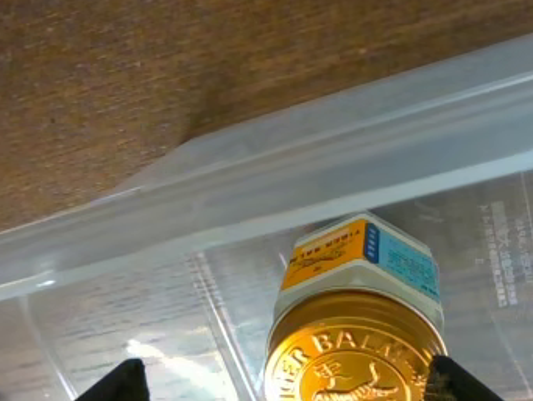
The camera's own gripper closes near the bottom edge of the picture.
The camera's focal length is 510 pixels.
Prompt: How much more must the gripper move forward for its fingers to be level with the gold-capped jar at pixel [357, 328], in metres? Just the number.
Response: 0.011

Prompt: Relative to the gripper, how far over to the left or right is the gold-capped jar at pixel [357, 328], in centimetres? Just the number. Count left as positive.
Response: -1.5

